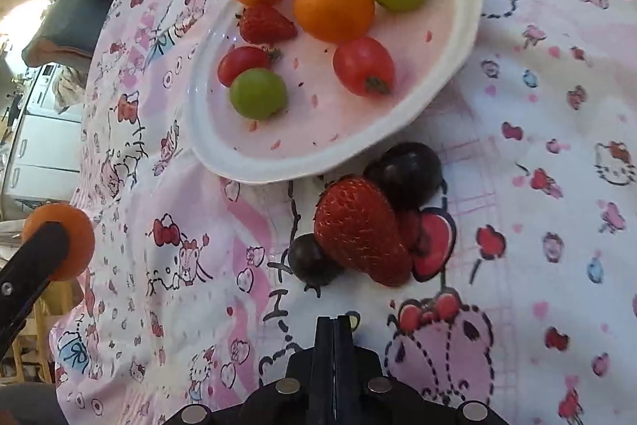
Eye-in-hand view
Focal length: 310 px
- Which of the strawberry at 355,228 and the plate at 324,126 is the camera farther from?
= plate
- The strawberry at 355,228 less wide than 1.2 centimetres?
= No
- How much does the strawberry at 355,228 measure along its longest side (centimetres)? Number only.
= 4.2
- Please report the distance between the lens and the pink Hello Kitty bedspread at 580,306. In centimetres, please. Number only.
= 7.8
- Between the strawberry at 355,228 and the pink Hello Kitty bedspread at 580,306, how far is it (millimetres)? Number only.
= 87
